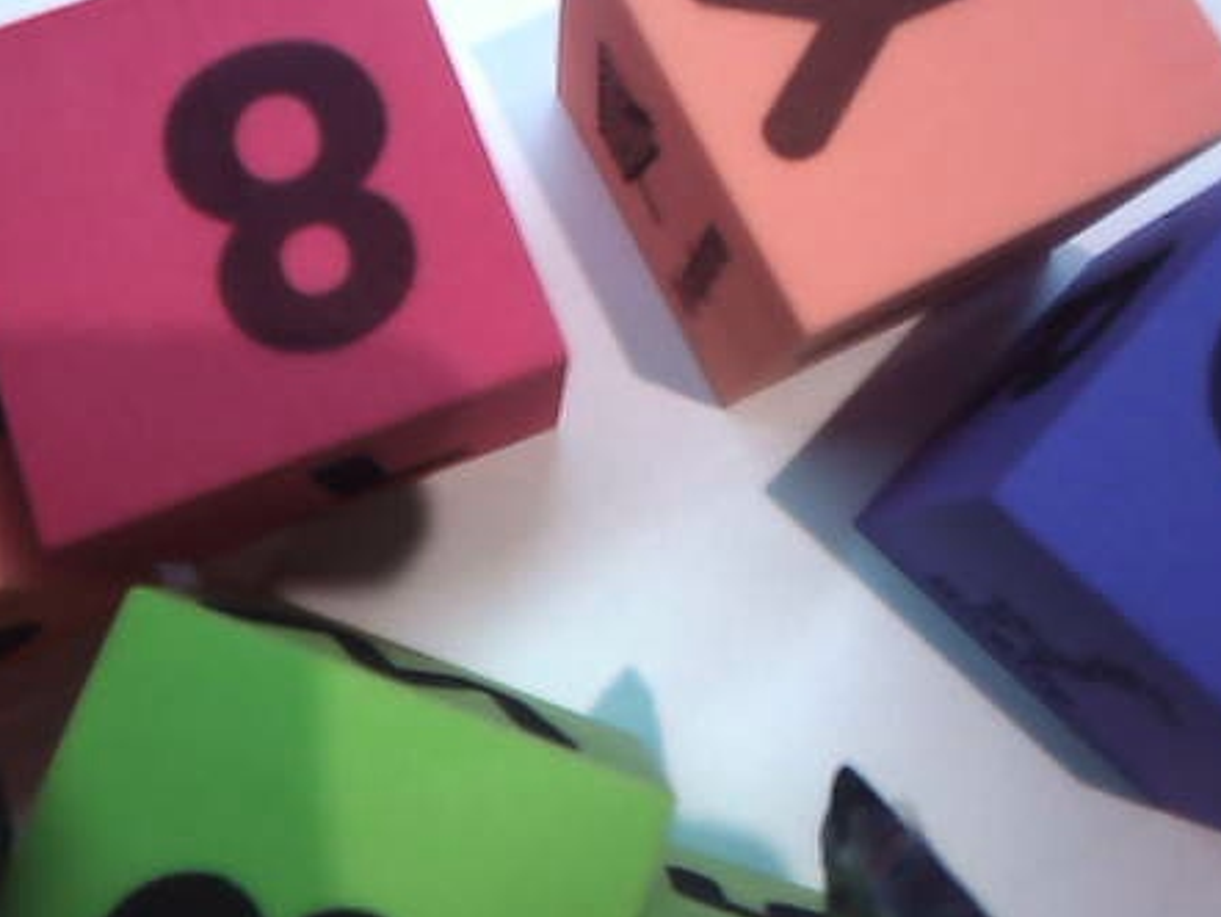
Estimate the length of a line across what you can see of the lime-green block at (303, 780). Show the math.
Actual size ≈ 5.1 cm
Edge pixels: (45, 780), (645, 780)
Size in the image = 645 - 45 = 600 px
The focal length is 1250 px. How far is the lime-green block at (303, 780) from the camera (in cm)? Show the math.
Distance from the camera = focal length * actual size / size in the image = 1250 * 5.1 / 600 = 10.6 cm
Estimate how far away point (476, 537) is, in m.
0.160
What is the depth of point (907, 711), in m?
0.155
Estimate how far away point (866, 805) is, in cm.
9.2
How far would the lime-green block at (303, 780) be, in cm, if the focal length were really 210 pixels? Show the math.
Distance from the camera = focal length * actual size / size in the image = 210 * 5.1 / 600 = 1.8 cm
